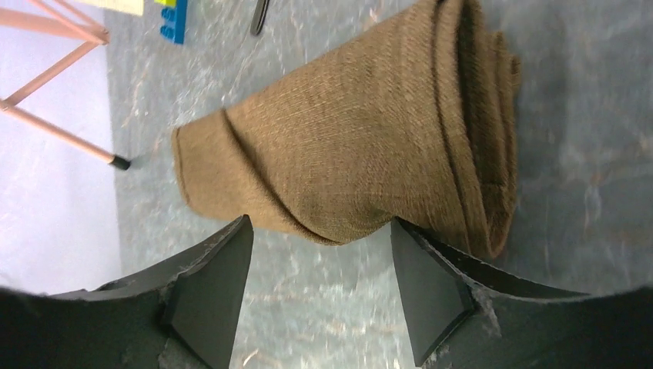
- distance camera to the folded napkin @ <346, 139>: 14.7 cm
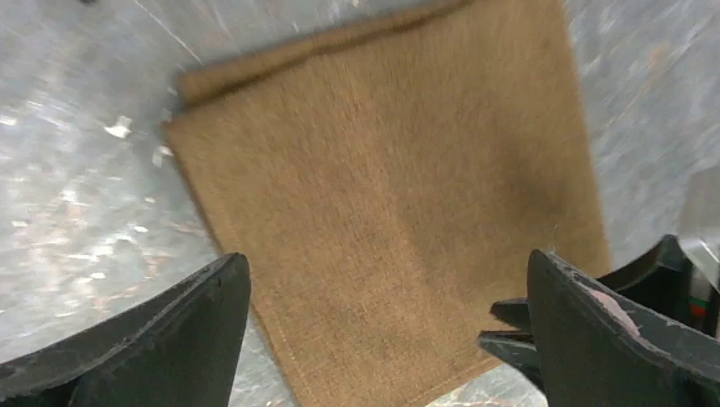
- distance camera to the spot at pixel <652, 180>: 41.0 cm
